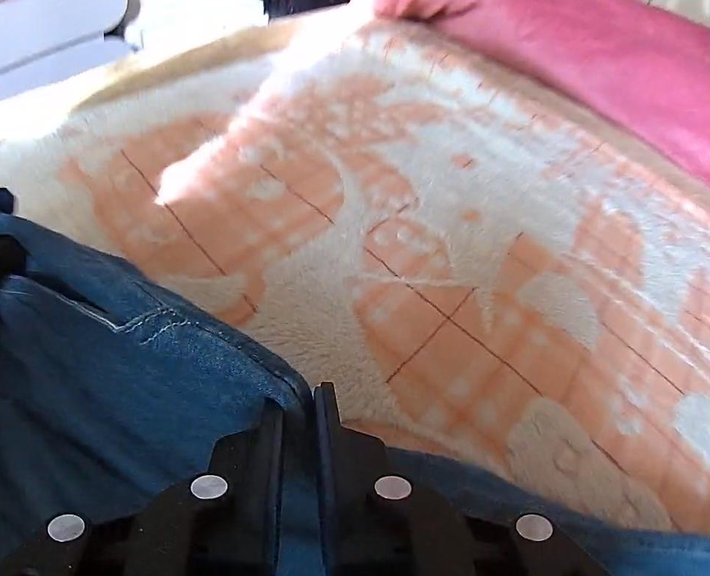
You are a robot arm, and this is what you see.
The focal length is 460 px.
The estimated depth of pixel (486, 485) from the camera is 15.0 cm.
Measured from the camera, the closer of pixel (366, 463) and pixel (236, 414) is pixel (366, 463).
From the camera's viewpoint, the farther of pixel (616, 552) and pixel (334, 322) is pixel (334, 322).
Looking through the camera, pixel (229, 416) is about 13.2 cm away.
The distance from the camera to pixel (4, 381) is 14.7 cm.
